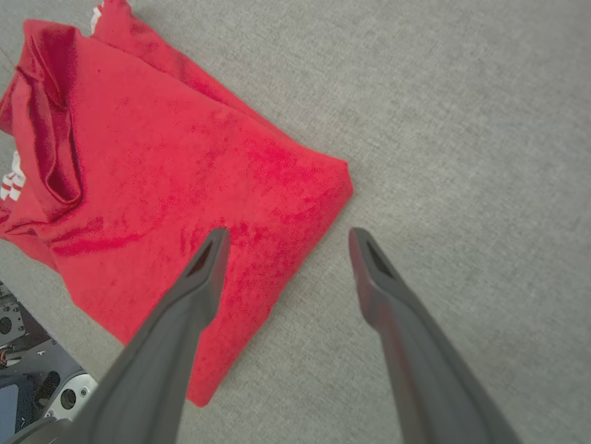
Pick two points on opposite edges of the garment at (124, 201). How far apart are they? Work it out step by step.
True size ≈ 15.4 cm
Edges: (64, 283), (214, 79)
Size in the image = √((214 - 64)² + (283 - 79)²) = 253 px
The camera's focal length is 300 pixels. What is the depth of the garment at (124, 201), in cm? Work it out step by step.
Distance = focal length · true size / size in the image = 300 · 15.4 / 253 = 18.3 cm
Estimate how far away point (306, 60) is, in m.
0.192
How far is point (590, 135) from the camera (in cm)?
16.3
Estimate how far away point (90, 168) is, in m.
0.173
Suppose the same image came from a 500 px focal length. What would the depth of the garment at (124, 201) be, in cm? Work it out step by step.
Distance = focal length · true size / size in the image = 500 · 15.4 / 253 = 30.4 cm
